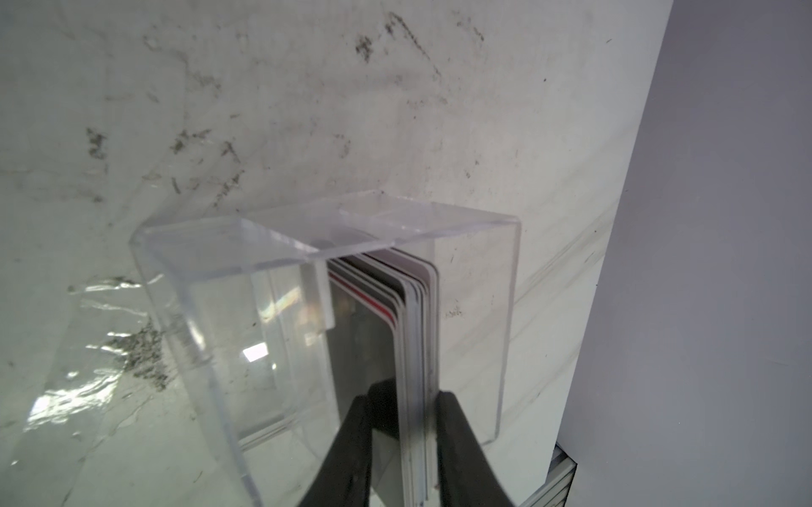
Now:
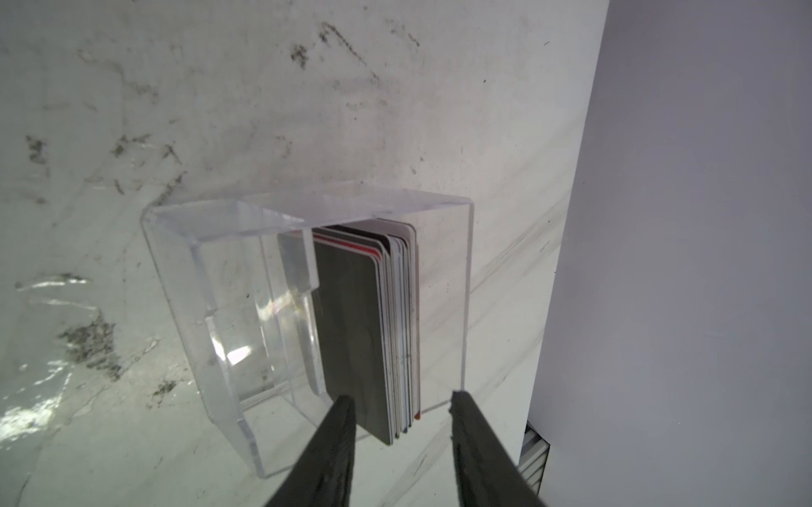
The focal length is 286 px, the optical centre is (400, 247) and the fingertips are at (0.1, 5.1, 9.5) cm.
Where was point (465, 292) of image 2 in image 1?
[509, 304]
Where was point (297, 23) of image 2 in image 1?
[365, 12]
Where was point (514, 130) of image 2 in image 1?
[570, 133]
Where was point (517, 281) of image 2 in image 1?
[559, 293]
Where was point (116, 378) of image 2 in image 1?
[162, 388]
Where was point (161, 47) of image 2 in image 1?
[227, 35]
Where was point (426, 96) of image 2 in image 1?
[486, 94]
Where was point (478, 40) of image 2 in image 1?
[542, 35]
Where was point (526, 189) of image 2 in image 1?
[576, 196]
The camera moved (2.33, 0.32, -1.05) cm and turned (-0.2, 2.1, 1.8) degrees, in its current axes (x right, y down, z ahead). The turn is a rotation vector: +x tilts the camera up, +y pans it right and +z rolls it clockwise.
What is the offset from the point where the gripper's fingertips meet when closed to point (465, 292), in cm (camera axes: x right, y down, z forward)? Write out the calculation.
In image 1: (509, 304)
Lens distortion: small
With the camera's turn undone = (509, 304) rotated by (0.2, -2.1, -1.8) degrees = (499, 299)
Disparity in x = 499 - 465 = 34 px
Pixels from centre = 499 - 400 = 99 px
Depth = (focal length * move right - pixels from centre * move ahead) / disparity = (286 * 2.33 - 99 * (-1.05)) / 34 = (666.38 - (-103.95)) / 34 = 770.33 / 34 = 22.7 cm
Right of the camera ≈ 5.2 cm
Down from the camera ≈ 3.3 cm
Offset = (right, down, depth) - fingertips = (5.2, 3.3, 22.7) - (0.1, 5.1, 9.5) = (5.1, -1.8, 13.2) cm
Between the fingers? no
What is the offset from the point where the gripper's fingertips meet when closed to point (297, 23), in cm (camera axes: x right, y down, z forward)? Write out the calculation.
In image 1: (365, 12)
Lens distortion: small
With the camera's turn undone = (365, 12) rotated by (0.2, -2.1, -1.8) degrees = (347, 10)
Disparity in x = 347 - 297 = 50 px
Pixels from centre = 347 - 400 = -53 px
Depth = (focal length * move right - pixels from centre * move ahead) / disparity = (286 * 2.33 - (-53) * (-1.05)) / 50 = (666.38 - 55.65) / 50 = 610.73 / 50 = 12.2 cm
Right of the camera ≈ -4.4 cm
Down from the camera ≈ -9.0 cm
Offset = (right, down, depth) - fingertips = (-4.4, -9.0, 12.2) - (0.1, 5.1, 9.5) = (-4.5, -14.1, 2.7) cm
Between the fingers? no
